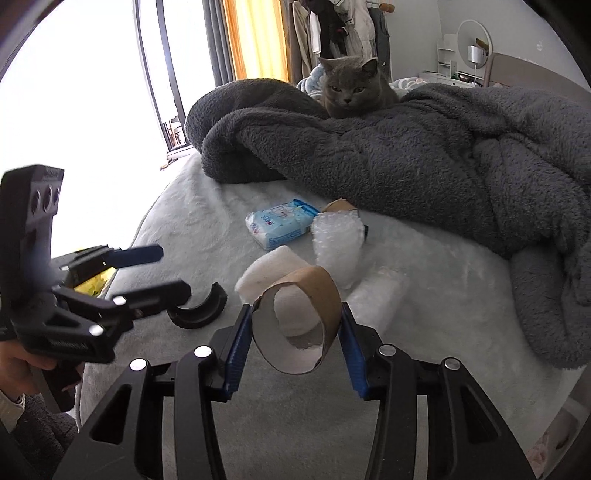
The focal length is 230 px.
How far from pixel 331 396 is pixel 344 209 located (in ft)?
0.52

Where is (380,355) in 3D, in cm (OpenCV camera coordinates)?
(3.0, 3.7, 6.9)

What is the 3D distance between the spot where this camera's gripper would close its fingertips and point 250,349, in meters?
0.05

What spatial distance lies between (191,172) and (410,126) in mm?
413

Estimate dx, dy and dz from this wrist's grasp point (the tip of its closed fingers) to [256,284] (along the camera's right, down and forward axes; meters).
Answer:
(-0.026, -0.014, 0.013)

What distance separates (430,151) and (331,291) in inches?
9.38

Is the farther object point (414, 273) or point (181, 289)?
point (414, 273)

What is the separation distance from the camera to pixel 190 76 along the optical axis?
155.6 centimetres

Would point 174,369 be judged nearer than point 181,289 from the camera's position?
Yes

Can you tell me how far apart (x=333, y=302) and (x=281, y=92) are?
40.1 cm

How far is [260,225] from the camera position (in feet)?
0.79

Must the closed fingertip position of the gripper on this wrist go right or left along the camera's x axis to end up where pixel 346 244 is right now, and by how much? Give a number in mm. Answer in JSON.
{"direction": "right", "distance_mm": 34}

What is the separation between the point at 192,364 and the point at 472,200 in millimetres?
288

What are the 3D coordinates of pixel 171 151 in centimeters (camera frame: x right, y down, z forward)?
(-130.5, -103.0, 197.6)

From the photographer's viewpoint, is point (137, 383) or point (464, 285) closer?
point (137, 383)

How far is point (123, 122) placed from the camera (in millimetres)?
1208

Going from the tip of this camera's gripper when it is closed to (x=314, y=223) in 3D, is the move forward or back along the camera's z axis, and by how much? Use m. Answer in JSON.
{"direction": "forward", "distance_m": 0.037}

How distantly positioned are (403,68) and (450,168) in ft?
7.43

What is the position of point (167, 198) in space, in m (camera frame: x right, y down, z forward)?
(-0.232, -0.092, 0.359)

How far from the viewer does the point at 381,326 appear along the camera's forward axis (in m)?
0.13

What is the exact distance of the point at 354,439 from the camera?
0.10 meters

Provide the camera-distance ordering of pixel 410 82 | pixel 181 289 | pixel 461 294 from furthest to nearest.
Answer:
pixel 410 82 > pixel 461 294 > pixel 181 289

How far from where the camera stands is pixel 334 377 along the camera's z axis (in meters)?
0.13

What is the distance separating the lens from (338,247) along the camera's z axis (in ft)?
0.52

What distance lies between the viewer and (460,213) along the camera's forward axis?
8.21 inches

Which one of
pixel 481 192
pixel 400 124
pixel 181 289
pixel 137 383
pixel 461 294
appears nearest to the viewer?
pixel 137 383

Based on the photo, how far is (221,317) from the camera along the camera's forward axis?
0.17 m
